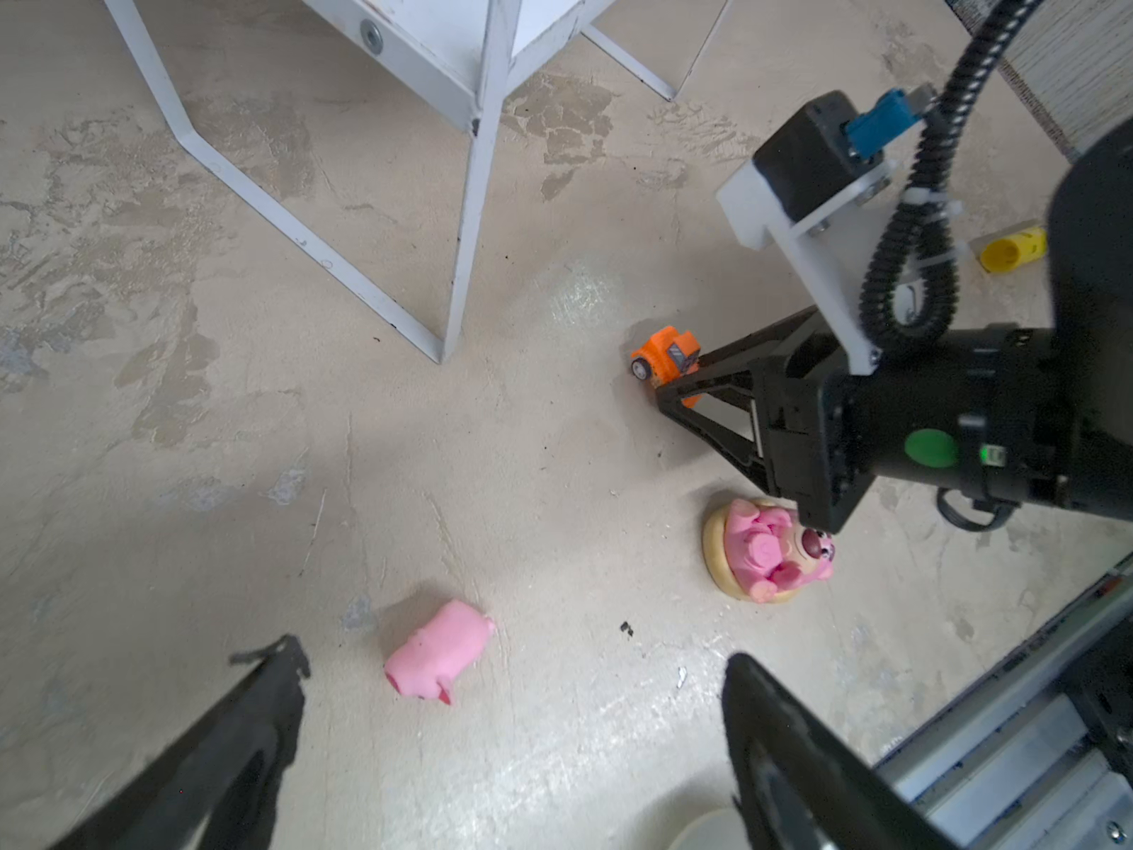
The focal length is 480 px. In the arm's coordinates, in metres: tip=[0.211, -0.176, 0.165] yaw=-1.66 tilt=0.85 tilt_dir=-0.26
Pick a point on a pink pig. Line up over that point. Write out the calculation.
Pink pig: at (439, 653)
Spot straight below the gripper: (456, 645)
Offset right in the picture ≈ -0.007 m
Offset up in the picture ≈ -0.003 m
Picture right, in the arm's axes = (cos(yaw), sin(yaw)) = (cos(-1.66), sin(-1.66)) = (-0.089, -0.996)
Picture up, in the arm's axes = (-sin(yaw), cos(yaw)) = (0.996, -0.089)
Move = offset right × picture right + offset up × picture up = -0.007 × (-0.089, -0.996) + (-0.003) × (0.996, -0.089) = (-0.002, 0.007) m
New position = tip + move = (0.211, -0.176) + (-0.002, 0.007) = (0.209, -0.169) m
Distance to move = √((-0.002)² + 0.007²) = 0.007 m
Already lined up (within 0.02 m)? 0.007 < 0.02, so yes
